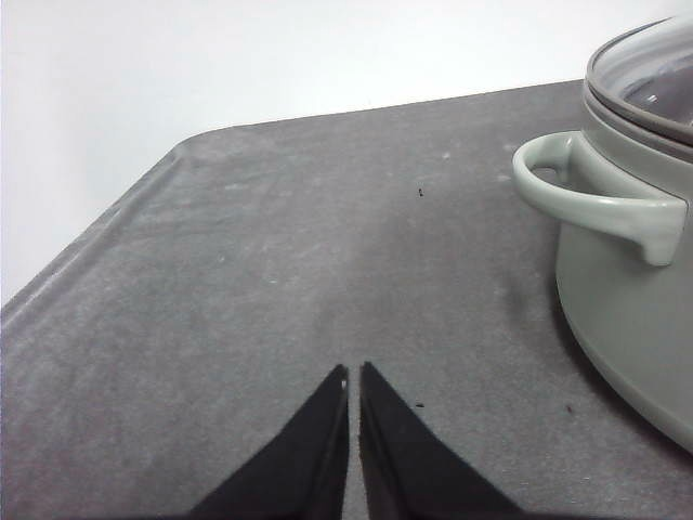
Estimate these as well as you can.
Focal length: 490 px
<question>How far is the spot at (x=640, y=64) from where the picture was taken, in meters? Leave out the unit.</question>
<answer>0.259</answer>
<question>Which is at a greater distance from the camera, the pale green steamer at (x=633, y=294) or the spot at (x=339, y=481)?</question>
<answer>pale green steamer at (x=633, y=294)</answer>
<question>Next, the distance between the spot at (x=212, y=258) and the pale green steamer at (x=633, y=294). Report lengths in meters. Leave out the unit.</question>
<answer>0.333</answer>
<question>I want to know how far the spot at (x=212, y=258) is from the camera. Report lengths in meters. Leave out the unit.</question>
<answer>0.431</answer>
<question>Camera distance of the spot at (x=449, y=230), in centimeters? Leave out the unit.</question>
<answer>40.8</answer>
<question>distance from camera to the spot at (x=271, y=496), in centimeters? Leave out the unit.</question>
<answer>7.1</answer>
